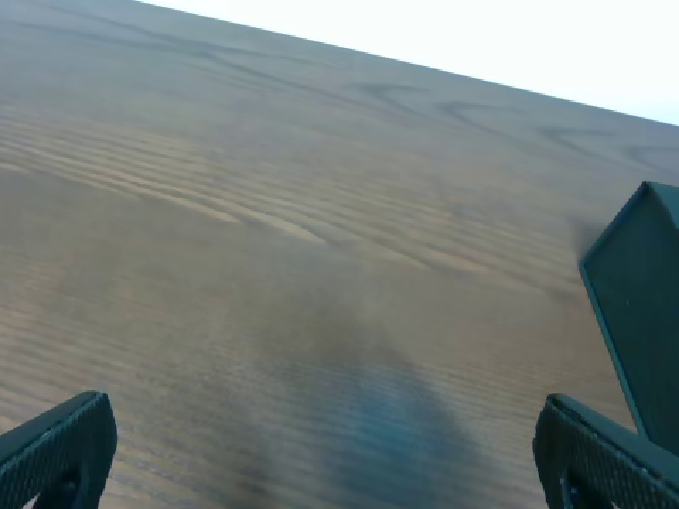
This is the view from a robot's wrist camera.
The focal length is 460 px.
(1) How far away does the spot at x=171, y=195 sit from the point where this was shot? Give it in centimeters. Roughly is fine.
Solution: 33 centimeters
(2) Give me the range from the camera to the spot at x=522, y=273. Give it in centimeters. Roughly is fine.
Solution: 34 centimeters
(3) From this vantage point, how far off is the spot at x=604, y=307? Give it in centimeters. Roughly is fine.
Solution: 32 centimeters
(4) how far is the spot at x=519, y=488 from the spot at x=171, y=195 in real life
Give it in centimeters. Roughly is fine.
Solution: 28 centimeters
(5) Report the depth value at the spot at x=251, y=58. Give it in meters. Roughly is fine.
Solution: 0.50 meters
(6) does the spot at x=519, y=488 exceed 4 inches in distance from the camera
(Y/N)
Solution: Y
